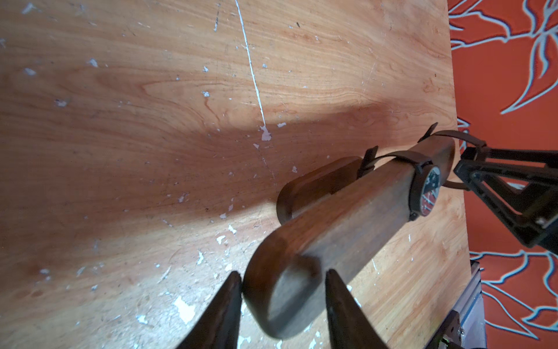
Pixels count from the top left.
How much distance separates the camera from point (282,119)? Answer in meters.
Looks like 0.199 m.

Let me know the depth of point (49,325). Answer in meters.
I'd say 0.113 m.

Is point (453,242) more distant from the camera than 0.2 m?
yep

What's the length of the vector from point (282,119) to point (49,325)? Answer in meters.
About 0.207 m apart.

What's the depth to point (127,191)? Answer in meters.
About 0.132 m.

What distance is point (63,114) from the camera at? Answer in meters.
It's roughly 0.116 m from the lens.

